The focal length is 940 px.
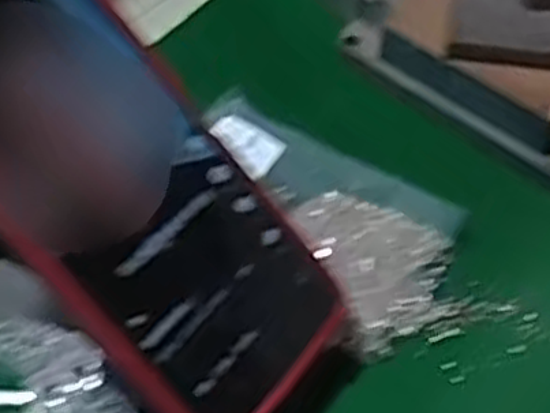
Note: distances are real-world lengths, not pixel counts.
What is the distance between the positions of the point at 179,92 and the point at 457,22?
15.8 centimetres

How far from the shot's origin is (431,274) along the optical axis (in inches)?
14.45

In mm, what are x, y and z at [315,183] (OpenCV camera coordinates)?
(17, -10, 395)

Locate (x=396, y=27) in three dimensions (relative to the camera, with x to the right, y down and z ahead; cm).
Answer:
(5.6, -8.2, 42.9)

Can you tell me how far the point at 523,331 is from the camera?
0.349m

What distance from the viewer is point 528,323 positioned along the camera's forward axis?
0.350 m

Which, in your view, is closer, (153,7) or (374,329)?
(374,329)

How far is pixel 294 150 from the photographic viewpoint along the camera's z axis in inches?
15.51

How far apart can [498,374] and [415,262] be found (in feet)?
0.181

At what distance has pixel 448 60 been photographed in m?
0.415

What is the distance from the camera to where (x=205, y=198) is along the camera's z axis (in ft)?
1.031

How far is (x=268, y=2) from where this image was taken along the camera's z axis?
493mm

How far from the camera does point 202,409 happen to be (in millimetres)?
293

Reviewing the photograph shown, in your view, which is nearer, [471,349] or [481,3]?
[471,349]

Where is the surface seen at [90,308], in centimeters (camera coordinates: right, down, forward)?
(-5.5, 3.1, 28.3)

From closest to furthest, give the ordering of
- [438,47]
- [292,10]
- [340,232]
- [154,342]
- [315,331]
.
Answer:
[154,342] → [315,331] → [340,232] → [438,47] → [292,10]

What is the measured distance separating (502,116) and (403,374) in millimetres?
130

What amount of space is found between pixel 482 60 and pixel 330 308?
0.145 meters

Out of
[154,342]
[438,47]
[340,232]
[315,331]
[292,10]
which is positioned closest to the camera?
[154,342]

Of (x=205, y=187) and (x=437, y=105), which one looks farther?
(x=437, y=105)

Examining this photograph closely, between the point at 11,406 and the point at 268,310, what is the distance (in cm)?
8.7

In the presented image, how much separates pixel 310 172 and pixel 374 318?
7.4 cm

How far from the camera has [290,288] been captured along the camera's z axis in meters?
0.325
